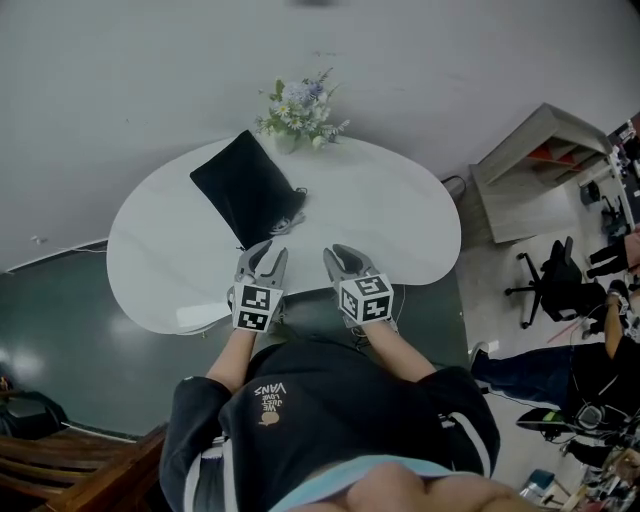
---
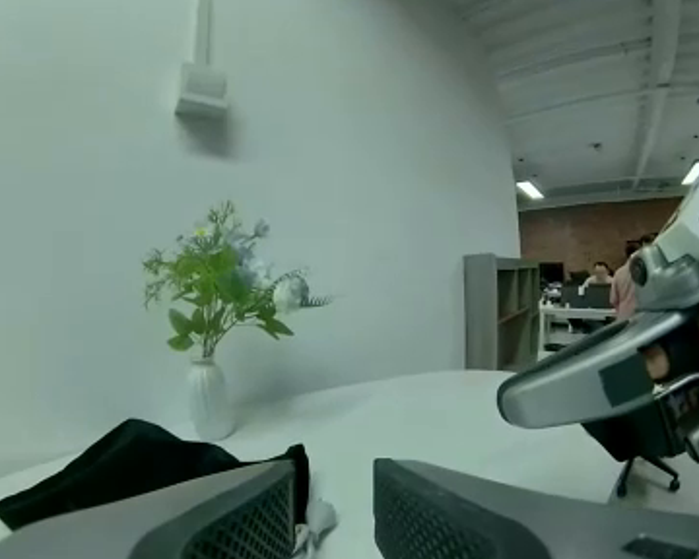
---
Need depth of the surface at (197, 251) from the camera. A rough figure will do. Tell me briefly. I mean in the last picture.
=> About 32 cm.
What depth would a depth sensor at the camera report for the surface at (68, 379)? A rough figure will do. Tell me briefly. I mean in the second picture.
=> Approximately 31 cm.
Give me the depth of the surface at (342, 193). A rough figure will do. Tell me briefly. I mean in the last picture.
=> Around 73 cm.
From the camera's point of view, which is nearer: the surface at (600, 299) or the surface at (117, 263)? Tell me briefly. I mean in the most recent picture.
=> The surface at (117, 263) is nearer the lens.
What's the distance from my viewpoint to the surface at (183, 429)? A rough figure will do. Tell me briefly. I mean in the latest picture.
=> The surface at (183, 429) sits about 40 cm away.
